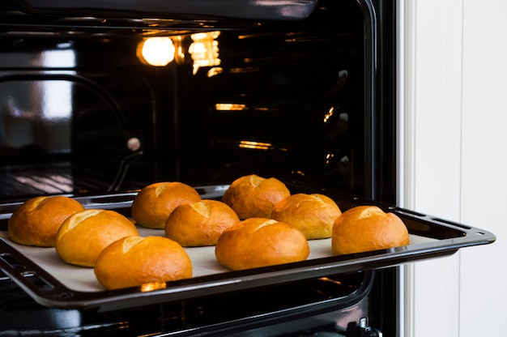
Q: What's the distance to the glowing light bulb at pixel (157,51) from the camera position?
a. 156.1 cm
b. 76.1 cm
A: a
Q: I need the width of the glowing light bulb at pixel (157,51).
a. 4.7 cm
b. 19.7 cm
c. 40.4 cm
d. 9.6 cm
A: a
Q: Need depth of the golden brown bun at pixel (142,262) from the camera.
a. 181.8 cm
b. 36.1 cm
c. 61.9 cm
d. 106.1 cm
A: d
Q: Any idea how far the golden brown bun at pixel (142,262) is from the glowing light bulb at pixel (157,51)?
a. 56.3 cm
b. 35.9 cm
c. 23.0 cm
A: a
